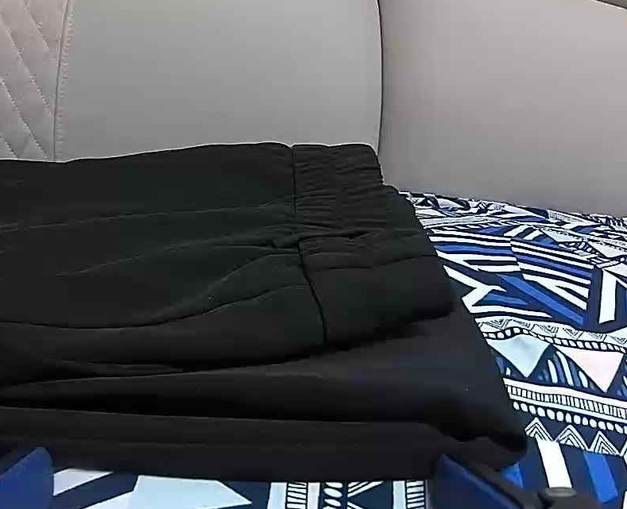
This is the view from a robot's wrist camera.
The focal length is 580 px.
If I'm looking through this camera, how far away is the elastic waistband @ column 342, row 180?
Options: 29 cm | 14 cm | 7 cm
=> 29 cm
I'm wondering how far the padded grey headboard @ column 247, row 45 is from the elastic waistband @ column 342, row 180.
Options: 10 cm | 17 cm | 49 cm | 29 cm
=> 29 cm
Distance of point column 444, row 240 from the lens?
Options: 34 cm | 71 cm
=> 34 cm
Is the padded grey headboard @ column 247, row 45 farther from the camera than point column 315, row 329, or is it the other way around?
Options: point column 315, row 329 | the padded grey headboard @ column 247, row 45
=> the padded grey headboard @ column 247, row 45
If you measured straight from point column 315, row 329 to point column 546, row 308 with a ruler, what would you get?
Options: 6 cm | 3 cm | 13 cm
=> 13 cm
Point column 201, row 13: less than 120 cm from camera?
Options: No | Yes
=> Yes
